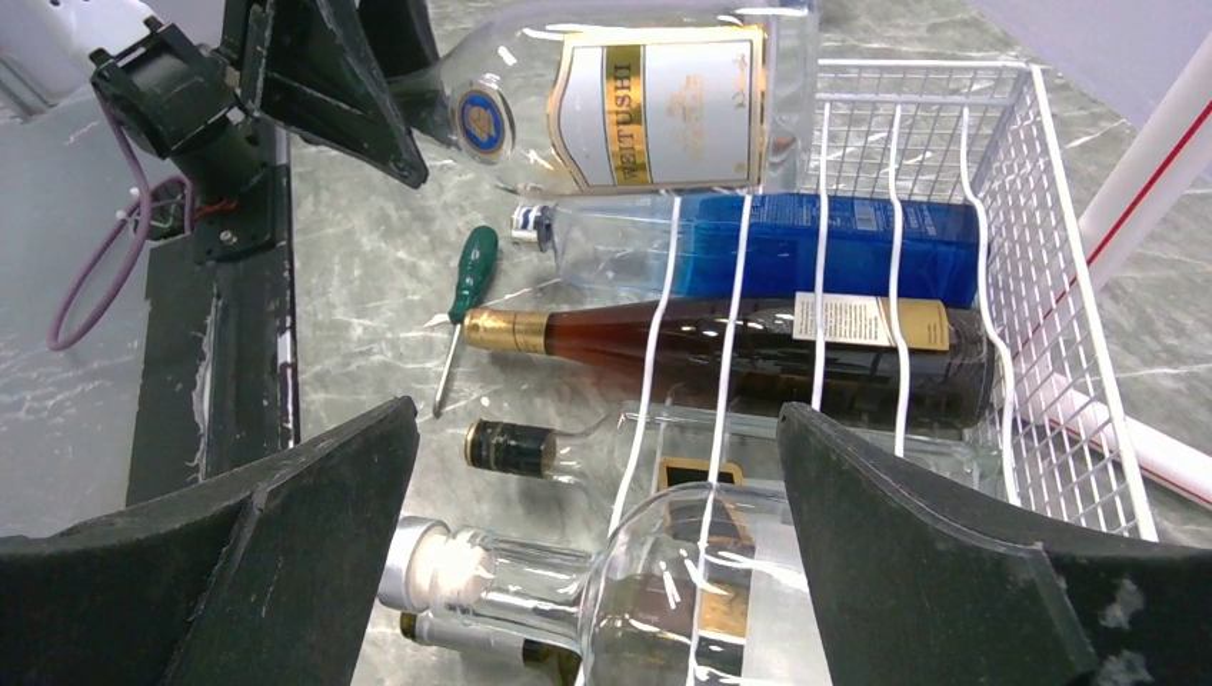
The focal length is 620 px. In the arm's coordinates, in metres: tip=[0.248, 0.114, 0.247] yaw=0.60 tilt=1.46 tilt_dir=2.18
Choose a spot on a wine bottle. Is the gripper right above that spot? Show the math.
Wine bottle: at (590, 336)
Spot straight below the gripper: (625, 517)
Gap right in the image ≈ -0.034 m
Gap up in the image ≈ 0.156 m
Image right, in the arm's axes = (cos(yaw), sin(yaw)) = (cos(0.60), sin(0.60)) = (0.825, 0.565)
Image up, in the arm's axes = (-sin(yaw), cos(yaw)) = (-0.565, 0.825)
Move = gap right × image right + gap up × image up = -0.034 × (0.825, 0.565) + 0.156 × (-0.565, 0.825) = (-0.116, 0.109) m
New position = tip + move = (0.248, 0.114) + (-0.116, 0.109) = (0.132, 0.223) m
Distance to move = √((-0.116)² + 0.109²) = 0.159 m
Lined up (within 0.02 m)? 0.159 ≥ 0.02, so no
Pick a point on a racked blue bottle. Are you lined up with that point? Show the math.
Racked blue bottle: at (603, 232)
Spot straight below the gripper: (625, 517)
Gap right in the image ≈ -0.025 m
Gap up in the image ≈ 0.239 m
Image right, in the arm's axes = (cos(yaw), sin(yaw)) = (cos(0.60), sin(0.60)) = (0.825, 0.565)
Image up, in the arm's axes = (-sin(yaw), cos(yaw)) = (-0.565, 0.825)
Move = gap right × image right + gap up × image up = -0.025 × (0.825, 0.565) + 0.239 × (-0.565, 0.825) = (-0.156, 0.183) m
New position = tip + move = (0.248, 0.114) + (-0.156, 0.183) = (0.092, 0.297) m
Distance to move = √((-0.156)² + 0.183²) = 0.240 m
Lined up (within 0.02 m)? 0.240 ≥ 0.02, so no
